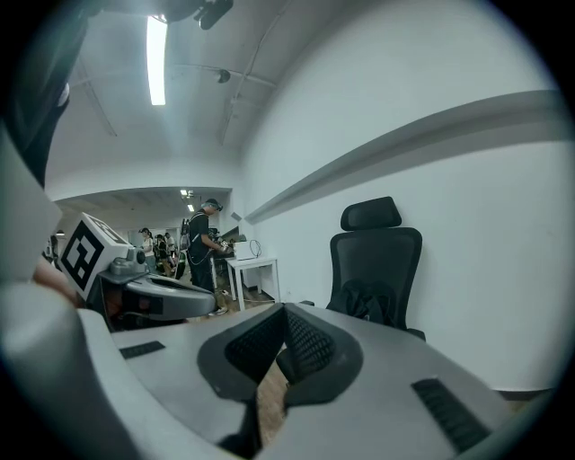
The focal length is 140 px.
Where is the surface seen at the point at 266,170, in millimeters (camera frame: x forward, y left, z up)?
(1531, 263, 725)

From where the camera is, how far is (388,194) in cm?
63.3

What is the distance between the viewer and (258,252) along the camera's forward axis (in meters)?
1.862

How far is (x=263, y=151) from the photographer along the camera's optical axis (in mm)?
1586

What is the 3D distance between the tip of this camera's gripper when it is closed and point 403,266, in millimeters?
689

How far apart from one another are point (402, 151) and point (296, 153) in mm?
764

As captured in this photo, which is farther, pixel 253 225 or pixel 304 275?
pixel 253 225

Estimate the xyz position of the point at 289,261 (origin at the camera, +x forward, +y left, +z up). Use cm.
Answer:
(148.1, -1.5, -34.5)

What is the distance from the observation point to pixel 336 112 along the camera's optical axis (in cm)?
67.0

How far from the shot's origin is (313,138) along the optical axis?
87.0 centimetres

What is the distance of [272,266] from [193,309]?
164.5cm

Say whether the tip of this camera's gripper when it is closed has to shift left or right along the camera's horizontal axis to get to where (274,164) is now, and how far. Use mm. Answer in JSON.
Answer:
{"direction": "left", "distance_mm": 142}

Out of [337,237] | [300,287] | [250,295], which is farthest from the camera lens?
[250,295]

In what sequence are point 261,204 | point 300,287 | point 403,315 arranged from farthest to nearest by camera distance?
1. point 261,204
2. point 300,287
3. point 403,315

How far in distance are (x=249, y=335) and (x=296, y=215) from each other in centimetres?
130.0

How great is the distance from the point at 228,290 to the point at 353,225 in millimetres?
2530

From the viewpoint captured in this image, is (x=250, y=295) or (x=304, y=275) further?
(x=250, y=295)

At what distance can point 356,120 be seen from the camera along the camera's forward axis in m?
0.578

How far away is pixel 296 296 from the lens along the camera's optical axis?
1.411 metres

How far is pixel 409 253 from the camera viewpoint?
0.503m

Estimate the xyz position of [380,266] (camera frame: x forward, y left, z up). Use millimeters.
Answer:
(602, -467, -181)

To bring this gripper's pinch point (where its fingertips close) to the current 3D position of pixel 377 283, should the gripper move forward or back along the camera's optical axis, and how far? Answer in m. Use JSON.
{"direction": "forward", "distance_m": 0.479}

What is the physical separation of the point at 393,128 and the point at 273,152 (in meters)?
1.207

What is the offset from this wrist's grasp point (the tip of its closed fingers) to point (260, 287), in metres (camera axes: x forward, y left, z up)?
(2.153, 0.474, -0.935)

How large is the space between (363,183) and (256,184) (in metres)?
1.433

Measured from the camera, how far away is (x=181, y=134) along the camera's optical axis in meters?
1.767

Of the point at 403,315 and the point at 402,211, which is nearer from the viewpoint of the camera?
the point at 403,315
